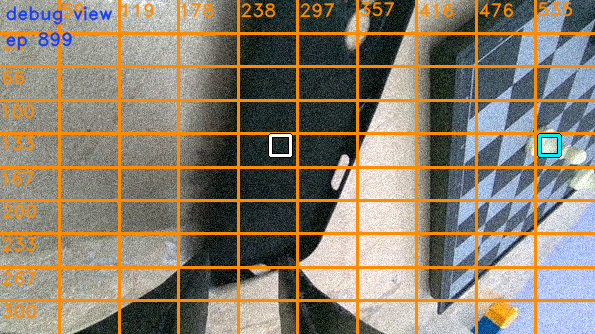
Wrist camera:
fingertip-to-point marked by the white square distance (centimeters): 5.1
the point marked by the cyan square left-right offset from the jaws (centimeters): right 20.9
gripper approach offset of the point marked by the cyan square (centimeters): 11.7
